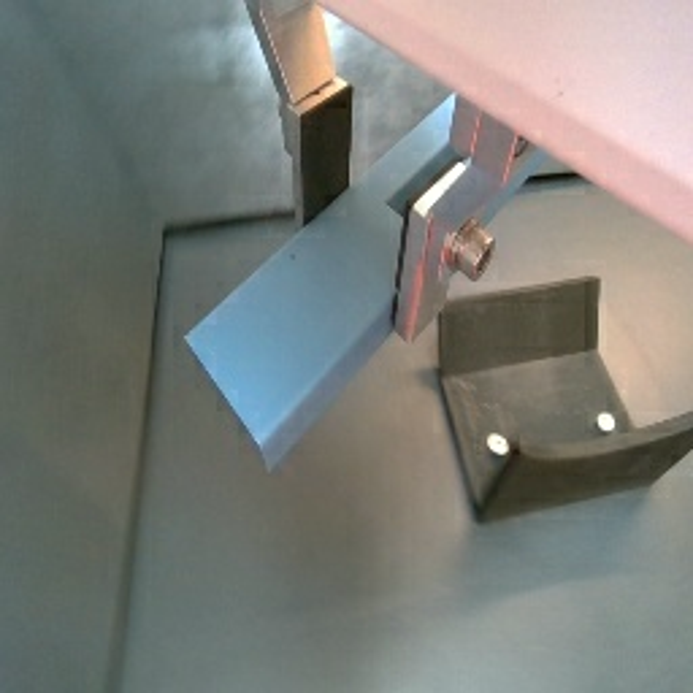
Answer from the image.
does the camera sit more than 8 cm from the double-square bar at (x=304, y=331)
Yes

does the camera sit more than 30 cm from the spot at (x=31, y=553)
No

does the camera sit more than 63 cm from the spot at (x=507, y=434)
No

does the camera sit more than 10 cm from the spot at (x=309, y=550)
Yes

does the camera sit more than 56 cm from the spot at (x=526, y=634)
No

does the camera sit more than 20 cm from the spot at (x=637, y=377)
Yes

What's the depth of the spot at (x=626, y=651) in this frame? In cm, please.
About 22.8 cm

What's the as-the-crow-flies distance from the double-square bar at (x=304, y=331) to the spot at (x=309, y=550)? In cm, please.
About 15.6 cm

